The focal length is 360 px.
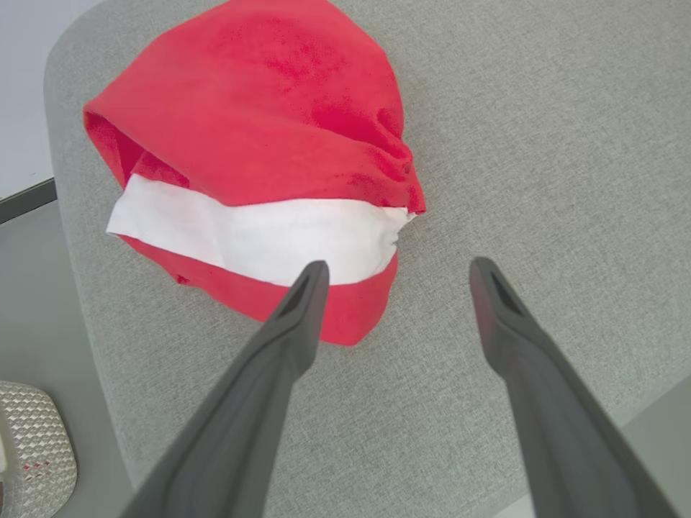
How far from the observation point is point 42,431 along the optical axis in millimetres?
474

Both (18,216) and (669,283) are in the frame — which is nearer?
(669,283)

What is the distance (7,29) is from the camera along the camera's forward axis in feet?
1.617

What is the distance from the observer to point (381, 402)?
0.187m

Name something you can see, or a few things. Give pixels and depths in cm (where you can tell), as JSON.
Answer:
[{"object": "basket", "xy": [34, 446], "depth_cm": 45.5}, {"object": "sofa", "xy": [604, 180], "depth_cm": 21.3}, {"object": "red garment", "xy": [258, 123]}]

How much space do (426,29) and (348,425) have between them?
0.268 m

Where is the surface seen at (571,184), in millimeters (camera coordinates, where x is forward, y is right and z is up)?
(214, 145, 48)

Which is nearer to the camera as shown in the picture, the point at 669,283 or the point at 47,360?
the point at 669,283

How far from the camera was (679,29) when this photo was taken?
0.772 ft

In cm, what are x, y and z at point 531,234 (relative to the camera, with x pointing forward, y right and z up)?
(20.7, 11.4, 1.5)

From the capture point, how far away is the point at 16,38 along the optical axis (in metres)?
0.496

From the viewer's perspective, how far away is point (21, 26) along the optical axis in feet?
1.621

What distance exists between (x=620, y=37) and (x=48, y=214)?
0.758m

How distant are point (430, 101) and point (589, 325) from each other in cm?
17.2

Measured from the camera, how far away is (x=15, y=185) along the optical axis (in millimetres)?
604

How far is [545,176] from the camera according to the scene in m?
0.216

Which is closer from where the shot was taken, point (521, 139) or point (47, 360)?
point (521, 139)
